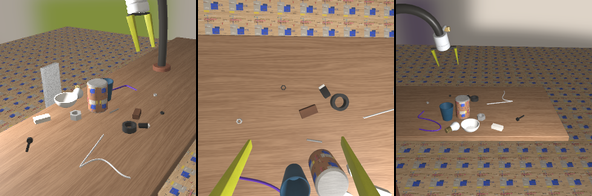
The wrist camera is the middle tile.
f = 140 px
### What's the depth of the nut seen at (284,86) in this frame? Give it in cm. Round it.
39cm

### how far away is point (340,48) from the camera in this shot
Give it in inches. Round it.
16in

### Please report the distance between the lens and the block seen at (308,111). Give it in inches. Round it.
15in

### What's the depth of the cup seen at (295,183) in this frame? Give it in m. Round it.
0.39m

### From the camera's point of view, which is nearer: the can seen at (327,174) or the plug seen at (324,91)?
the can

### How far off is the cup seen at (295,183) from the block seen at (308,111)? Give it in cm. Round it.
20cm

